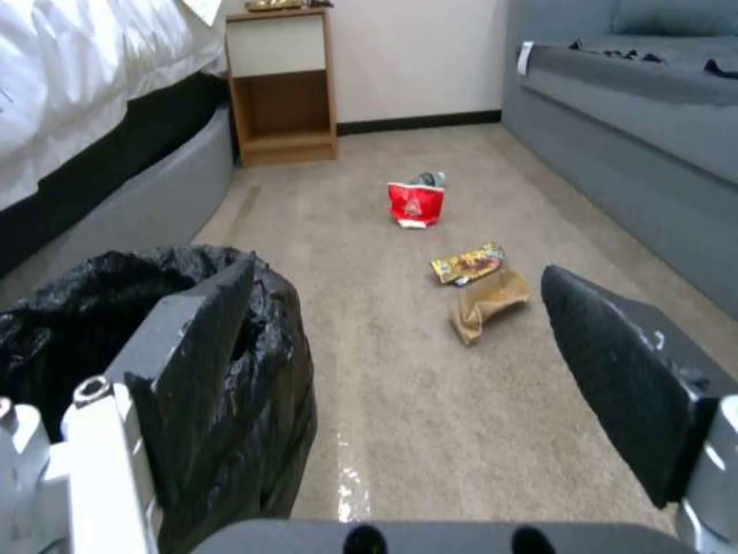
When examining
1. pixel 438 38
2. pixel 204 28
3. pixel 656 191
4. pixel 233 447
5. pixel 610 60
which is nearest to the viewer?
pixel 233 447

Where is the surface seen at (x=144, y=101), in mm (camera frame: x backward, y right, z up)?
(-931, -562, 325)

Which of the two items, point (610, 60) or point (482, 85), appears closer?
point (610, 60)

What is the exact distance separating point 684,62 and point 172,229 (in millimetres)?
1251

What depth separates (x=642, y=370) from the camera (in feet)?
0.28

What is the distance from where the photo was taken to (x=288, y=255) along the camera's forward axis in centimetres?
99.5

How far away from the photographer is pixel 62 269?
680 millimetres

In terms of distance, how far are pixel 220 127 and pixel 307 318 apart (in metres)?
0.79

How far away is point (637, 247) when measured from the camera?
924mm

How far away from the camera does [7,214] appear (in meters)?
0.55

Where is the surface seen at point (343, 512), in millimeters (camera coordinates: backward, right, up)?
(-486, -32, -233)

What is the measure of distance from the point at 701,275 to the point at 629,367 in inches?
36.57

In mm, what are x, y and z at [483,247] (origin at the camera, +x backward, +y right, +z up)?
(-971, 299, 53)

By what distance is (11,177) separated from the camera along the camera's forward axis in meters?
0.51

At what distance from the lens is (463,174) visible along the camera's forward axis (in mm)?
1367

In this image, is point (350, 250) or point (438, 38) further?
point (438, 38)

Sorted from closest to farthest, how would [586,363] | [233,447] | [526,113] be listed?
[586,363] < [233,447] < [526,113]

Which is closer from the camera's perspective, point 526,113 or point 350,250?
point 350,250

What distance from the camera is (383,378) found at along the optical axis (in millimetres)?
659

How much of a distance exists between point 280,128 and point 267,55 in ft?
1.17

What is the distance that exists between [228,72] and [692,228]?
1.48 metres

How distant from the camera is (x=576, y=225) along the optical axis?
103.3 cm

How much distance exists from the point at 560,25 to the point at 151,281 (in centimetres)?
176.5
